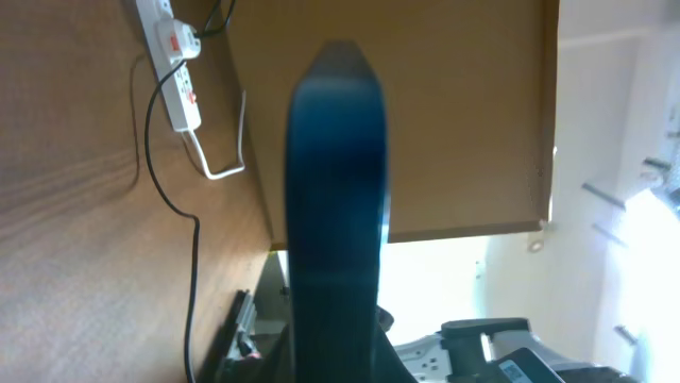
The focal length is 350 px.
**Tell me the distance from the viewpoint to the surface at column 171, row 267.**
around 46.1 centimeters

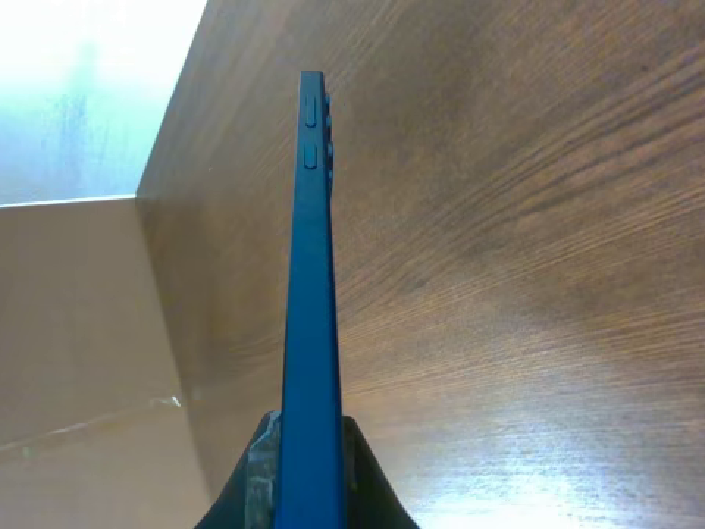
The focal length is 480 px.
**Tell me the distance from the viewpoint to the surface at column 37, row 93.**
around 59.5 centimeters

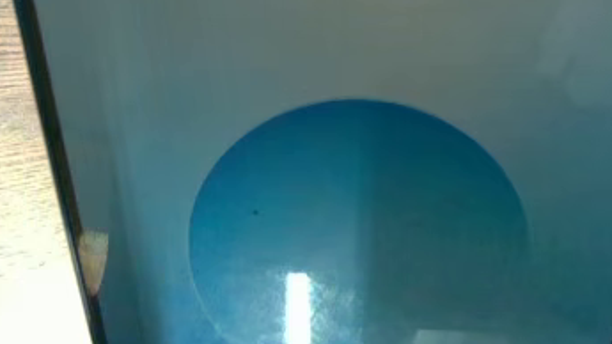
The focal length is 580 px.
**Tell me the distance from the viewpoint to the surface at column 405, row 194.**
around 7.5 centimeters

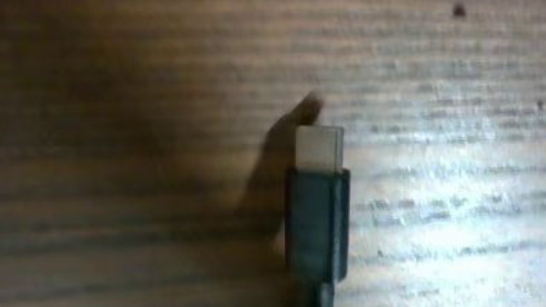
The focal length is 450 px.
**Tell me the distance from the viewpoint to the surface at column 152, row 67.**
around 6.6 centimeters

